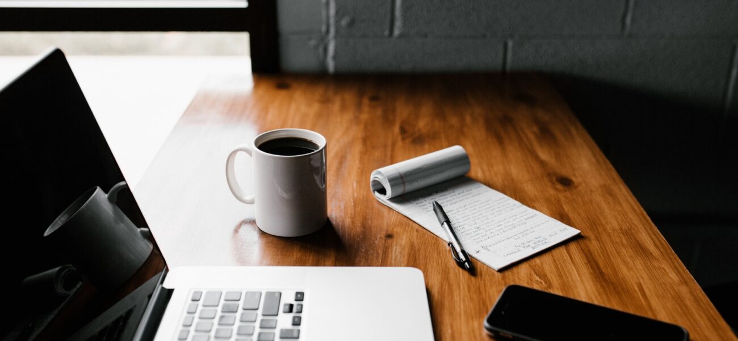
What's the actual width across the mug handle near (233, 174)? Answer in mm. 36 mm
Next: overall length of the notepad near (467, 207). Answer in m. 0.217 m
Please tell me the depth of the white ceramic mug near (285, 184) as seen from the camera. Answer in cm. 94.3 cm
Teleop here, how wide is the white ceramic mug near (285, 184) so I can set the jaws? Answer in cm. 9.4 cm
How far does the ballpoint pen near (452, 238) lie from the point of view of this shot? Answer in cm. 96.4 cm
